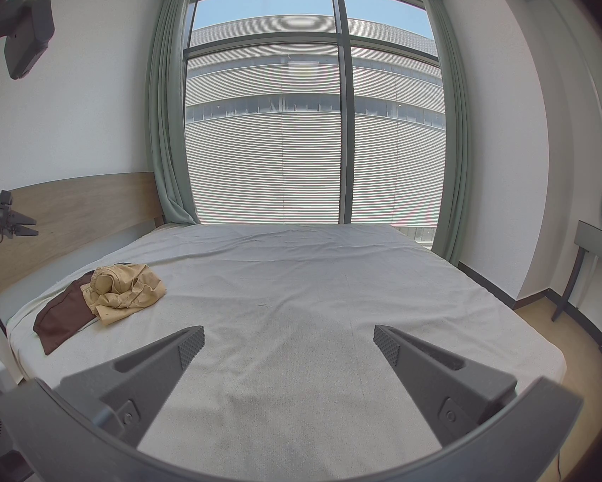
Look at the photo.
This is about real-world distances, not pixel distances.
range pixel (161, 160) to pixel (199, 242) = 85.4 centimeters.
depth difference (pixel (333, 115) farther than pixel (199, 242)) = 31.8 centimeters.
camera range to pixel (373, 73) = 112.9 centimeters.
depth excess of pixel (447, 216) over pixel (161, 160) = 19.6 centimeters.
